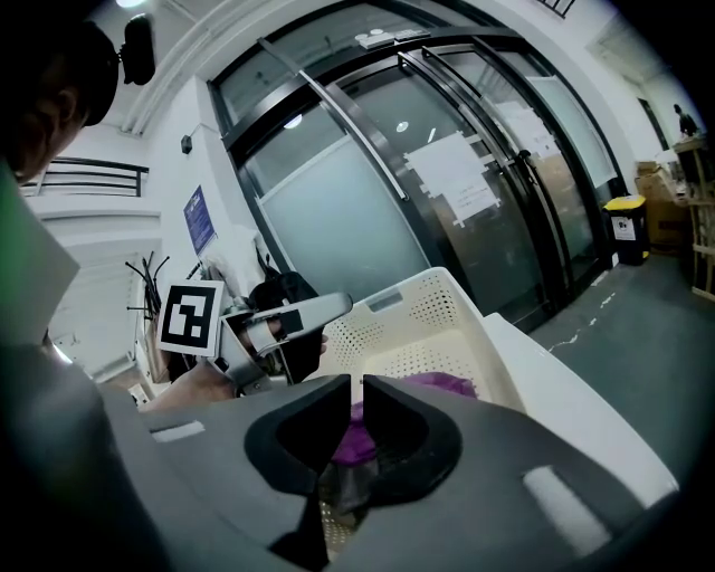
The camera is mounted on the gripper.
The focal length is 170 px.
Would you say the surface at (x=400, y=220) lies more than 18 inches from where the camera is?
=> Yes.
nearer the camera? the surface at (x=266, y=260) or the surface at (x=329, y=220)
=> The surface at (x=266, y=260) is nearer the lens.
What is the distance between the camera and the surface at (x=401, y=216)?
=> Roughly 40.4 inches.
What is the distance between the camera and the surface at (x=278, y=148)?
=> Close to 43.7 inches.
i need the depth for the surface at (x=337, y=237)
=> 44.6 inches or so.
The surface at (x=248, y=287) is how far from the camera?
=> Depth: 27.5 inches.
